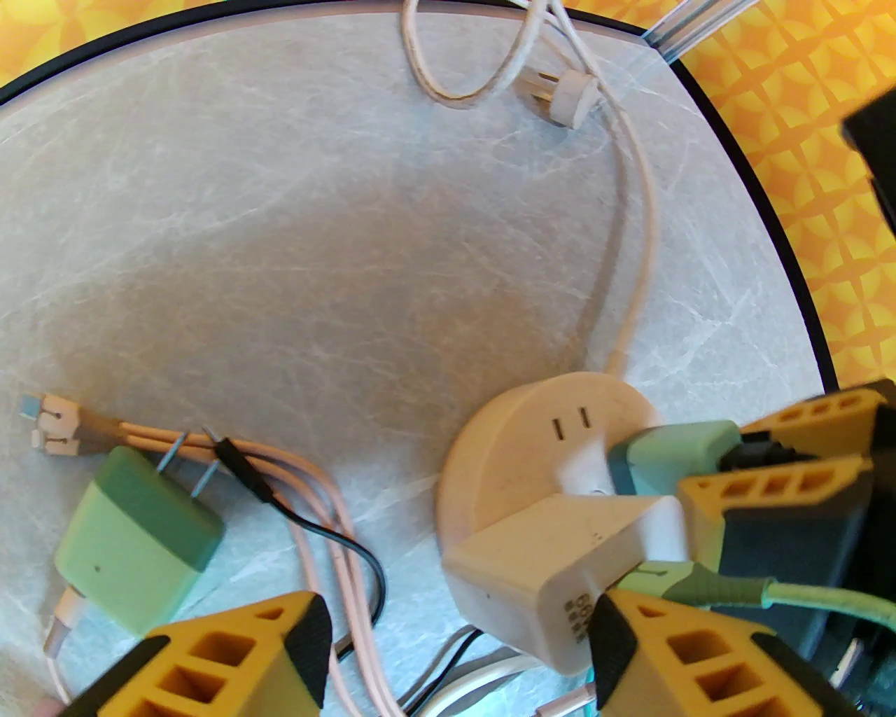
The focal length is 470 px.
camera frame (x right, y down, z forward): where is the green cube adapter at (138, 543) relative to the fingertip point, in millimetres? Answer: [-78, -1, 7]
